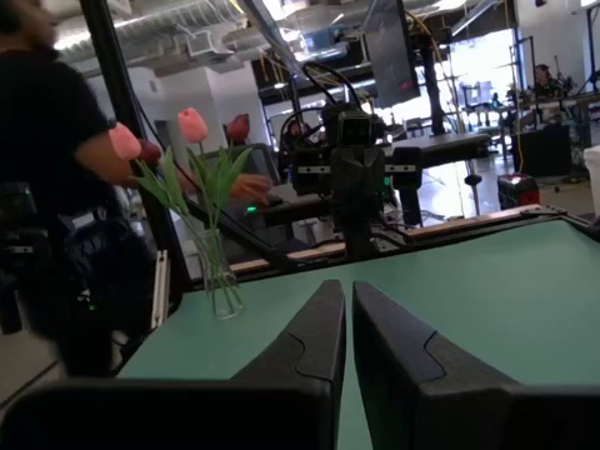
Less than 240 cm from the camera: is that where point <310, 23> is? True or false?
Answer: false
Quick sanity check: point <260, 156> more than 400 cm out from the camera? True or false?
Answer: false
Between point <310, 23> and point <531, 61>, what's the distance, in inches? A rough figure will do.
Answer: 106 in
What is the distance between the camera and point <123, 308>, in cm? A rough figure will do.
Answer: 83 cm
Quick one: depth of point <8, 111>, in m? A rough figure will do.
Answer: 0.81 m
